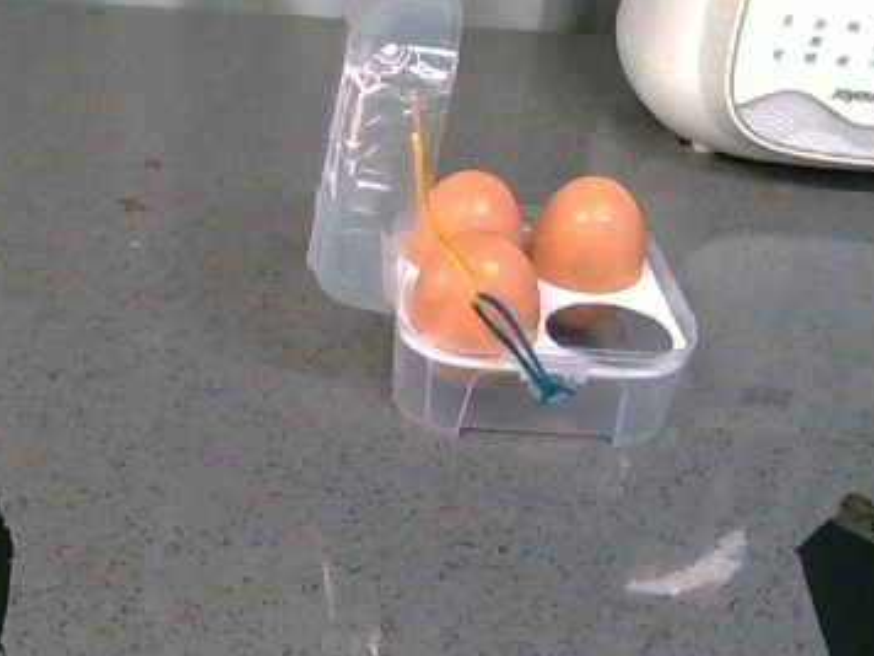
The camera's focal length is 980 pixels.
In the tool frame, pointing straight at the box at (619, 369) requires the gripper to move down.
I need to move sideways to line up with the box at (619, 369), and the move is 87 mm to the right.
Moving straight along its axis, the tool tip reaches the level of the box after 185 mm.
